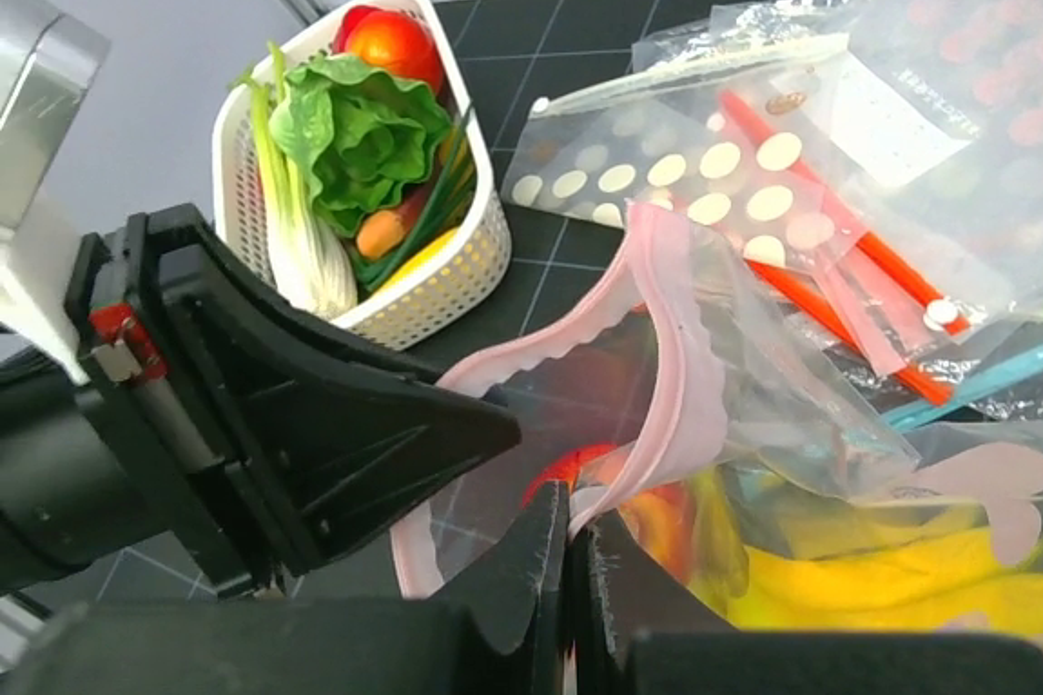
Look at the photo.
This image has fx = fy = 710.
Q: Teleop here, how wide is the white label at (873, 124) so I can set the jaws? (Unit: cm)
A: Around 5.5 cm.
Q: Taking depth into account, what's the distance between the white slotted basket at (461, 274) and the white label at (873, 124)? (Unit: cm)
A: Around 29.9 cm.
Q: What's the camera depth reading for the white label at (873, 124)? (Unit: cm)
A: Around 47.2 cm.
